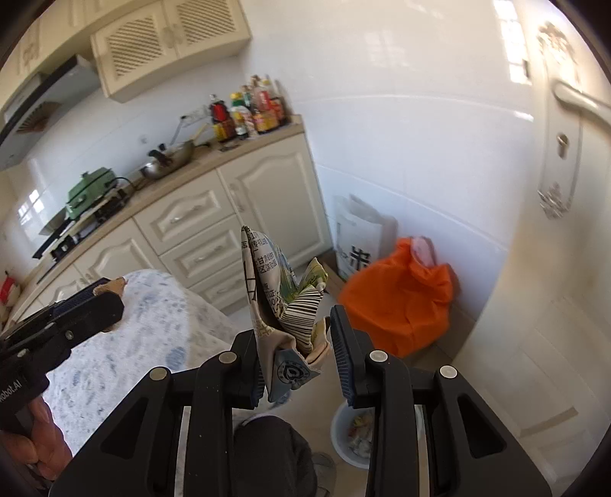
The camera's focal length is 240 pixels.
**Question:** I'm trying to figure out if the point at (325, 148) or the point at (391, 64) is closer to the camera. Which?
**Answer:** the point at (391, 64)

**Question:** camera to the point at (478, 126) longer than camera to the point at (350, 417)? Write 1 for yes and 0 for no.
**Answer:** 0

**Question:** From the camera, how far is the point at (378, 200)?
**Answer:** 76.6 cm

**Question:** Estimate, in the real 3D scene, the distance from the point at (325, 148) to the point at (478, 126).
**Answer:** 64.7 cm

